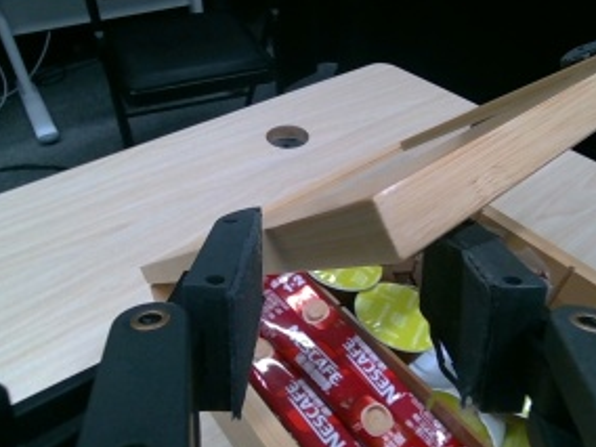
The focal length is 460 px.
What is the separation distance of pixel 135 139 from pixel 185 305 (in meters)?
1.698

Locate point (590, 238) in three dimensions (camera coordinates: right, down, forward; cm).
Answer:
(27.1, 1.4, 41.5)

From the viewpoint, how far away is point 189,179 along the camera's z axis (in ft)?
1.532

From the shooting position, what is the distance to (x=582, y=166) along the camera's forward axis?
49.6 cm

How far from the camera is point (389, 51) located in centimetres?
154.1

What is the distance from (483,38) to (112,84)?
3.133 ft

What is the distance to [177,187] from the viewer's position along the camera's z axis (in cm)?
45.7

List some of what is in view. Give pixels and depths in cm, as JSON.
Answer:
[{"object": "lid", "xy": [513, 141], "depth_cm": 9.1}]

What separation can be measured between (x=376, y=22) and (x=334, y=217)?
163.6 cm

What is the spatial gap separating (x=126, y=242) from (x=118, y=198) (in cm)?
6.4

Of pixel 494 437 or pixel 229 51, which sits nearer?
pixel 494 437

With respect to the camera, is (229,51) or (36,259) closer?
(36,259)

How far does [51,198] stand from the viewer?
44.0cm

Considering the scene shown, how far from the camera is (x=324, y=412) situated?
217mm

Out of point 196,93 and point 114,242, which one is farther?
point 196,93

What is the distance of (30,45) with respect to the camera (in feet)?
5.935

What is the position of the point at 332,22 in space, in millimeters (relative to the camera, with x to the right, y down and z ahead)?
(134, -782, 1757)

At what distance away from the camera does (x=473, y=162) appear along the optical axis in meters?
0.086
